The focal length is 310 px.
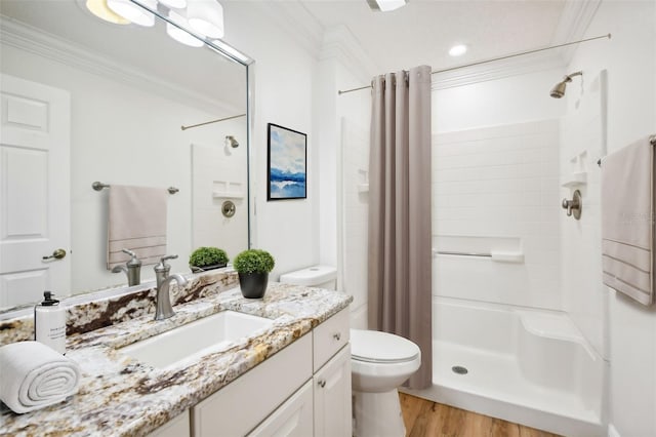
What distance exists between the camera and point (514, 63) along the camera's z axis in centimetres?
260

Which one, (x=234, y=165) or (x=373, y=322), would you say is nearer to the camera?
(x=234, y=165)

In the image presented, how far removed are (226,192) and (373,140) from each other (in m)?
1.22

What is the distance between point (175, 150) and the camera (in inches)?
50.6

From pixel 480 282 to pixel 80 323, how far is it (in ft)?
8.92

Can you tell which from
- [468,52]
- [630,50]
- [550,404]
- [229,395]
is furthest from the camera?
[468,52]

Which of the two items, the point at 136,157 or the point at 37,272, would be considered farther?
the point at 136,157

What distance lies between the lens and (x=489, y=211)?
2.70 m

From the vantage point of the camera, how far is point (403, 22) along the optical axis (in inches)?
80.0

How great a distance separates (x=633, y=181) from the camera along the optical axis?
1236 mm

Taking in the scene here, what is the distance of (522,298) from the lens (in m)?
2.56

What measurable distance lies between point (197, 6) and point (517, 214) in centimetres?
263

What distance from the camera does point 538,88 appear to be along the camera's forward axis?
8.44ft

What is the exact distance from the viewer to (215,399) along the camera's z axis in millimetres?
730

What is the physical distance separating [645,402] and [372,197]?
1.67 metres

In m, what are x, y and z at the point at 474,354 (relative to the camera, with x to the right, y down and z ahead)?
(1.21, 1.13, 2.59)

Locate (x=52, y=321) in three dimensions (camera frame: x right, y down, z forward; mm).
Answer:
(-702, 263, 796)

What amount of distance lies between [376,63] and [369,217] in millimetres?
1310

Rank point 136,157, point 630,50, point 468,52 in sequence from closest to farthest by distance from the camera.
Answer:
point 136,157 < point 630,50 < point 468,52

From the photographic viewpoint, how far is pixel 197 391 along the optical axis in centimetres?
67

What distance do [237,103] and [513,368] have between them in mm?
2653

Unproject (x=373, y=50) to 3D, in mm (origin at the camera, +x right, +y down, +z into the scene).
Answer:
(349, -1284, 2391)
